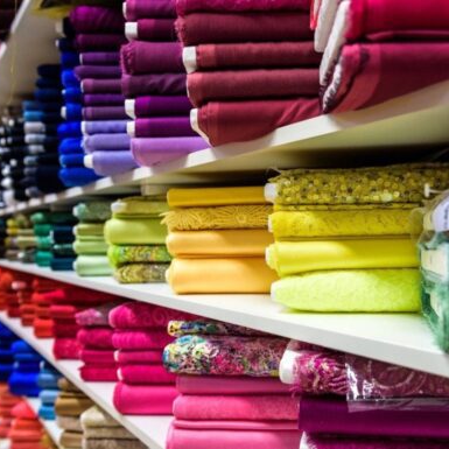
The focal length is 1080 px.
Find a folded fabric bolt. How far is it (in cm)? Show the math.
Position in the image: (351, 290)
Opposite edges: (271, 292), (420, 289)
Size in pixels = √((420 - 271)² + (292 - 289)²) = 149 px
Actual size ≈ 27.2 cm
Distance from the camera = focal length × actual size / size in pixels = 1080 × 27.2 / 149 = 197.2 cm
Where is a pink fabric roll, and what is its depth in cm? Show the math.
Position in the image: (237, 407)
Opposite edges: (173, 408), (299, 407)
Size in pixels = √((299 - 173)² + (408 - 407)²) = 126 px
Actual size ≈ 27.4 cm
Distance from the camera = focal length × actual size / size in pixels = 1080 × 27.4 / 126 = 234.9 cm
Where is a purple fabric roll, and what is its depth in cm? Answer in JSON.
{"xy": [422, 420], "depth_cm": 182.3}
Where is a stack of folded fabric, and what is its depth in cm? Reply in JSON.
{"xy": [352, 234], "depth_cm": 199.6}
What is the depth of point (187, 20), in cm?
208.7
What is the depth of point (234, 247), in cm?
245.4
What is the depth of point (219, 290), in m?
2.48
